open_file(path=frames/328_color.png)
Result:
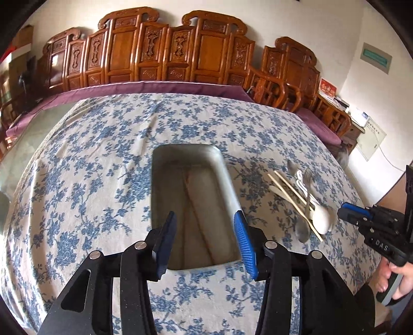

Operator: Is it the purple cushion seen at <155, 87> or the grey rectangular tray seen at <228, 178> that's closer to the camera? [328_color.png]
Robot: The grey rectangular tray
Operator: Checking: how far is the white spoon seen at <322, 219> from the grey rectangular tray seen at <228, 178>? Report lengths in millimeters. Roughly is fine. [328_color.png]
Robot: Approximately 224 millimetres
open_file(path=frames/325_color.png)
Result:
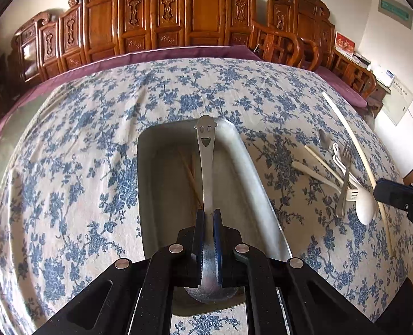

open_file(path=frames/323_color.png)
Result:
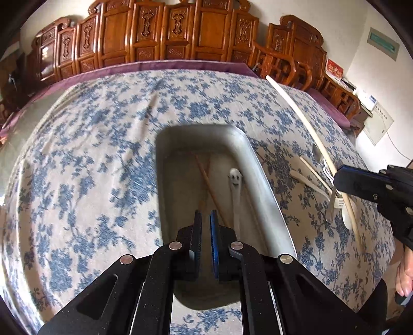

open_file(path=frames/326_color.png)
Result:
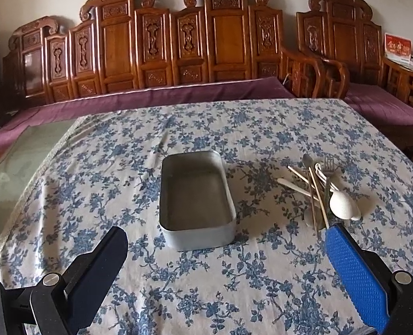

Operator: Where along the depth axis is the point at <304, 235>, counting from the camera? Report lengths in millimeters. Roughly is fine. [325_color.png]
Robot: Approximately 188 millimetres
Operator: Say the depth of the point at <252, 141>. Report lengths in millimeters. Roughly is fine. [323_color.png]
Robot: Approximately 286 millimetres
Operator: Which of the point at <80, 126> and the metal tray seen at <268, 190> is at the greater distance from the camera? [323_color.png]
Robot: The point at <80, 126>
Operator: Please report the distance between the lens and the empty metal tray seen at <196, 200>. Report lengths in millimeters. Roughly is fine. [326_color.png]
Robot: Approximately 478 millimetres
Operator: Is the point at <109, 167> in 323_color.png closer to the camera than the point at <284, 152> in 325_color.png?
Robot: Yes
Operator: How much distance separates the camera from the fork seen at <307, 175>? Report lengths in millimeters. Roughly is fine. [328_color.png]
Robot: Approximately 378 millimetres
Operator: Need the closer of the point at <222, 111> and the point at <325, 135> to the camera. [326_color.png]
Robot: The point at <325, 135>
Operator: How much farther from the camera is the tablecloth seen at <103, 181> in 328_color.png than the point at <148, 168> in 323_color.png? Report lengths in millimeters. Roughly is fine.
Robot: 39 millimetres
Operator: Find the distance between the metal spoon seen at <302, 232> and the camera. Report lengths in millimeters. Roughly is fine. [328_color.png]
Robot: Approximately 258 millimetres
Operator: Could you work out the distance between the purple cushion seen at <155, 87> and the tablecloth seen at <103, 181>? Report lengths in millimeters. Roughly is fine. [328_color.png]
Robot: Approximately 857 millimetres
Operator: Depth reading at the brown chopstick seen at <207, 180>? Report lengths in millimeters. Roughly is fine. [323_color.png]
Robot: Approximately 220 millimetres
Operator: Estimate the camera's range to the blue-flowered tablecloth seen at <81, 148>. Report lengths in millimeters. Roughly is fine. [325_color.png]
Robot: Approximately 248 millimetres
